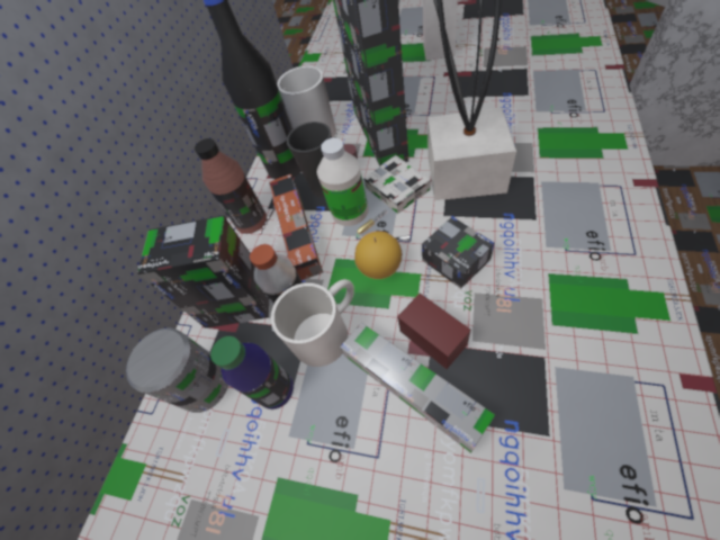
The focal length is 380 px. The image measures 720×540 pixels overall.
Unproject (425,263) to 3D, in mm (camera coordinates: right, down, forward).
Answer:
(97, -9, 561)

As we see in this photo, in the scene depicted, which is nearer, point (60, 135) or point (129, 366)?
point (129, 366)

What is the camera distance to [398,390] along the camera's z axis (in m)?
0.432

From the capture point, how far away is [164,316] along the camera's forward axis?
1.023m

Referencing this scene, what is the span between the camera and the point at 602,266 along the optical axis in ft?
1.688

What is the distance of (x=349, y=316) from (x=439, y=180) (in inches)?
9.81

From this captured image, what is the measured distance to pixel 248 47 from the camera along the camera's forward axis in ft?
1.751

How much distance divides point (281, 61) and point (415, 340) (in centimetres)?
148.3

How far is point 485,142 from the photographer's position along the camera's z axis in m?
0.552

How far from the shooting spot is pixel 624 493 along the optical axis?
38.0 cm

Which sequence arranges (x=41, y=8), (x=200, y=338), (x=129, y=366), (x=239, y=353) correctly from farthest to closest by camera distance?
(x=41, y=8)
(x=200, y=338)
(x=129, y=366)
(x=239, y=353)

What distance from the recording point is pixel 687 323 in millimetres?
457

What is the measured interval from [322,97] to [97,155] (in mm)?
503

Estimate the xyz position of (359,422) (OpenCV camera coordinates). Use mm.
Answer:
(-1, 183, 457)

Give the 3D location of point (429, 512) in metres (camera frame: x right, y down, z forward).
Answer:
(0.072, 0.253, 0.398)

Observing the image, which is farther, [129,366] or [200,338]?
[200,338]

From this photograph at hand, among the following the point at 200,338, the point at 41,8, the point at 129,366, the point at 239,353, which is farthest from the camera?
the point at 41,8

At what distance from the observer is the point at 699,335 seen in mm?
448

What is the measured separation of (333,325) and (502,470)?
240 mm

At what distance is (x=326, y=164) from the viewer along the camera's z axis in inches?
21.15

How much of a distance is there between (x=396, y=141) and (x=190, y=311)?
1.360ft

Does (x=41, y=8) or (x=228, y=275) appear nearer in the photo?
(x=228, y=275)

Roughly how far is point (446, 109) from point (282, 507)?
0.706 metres
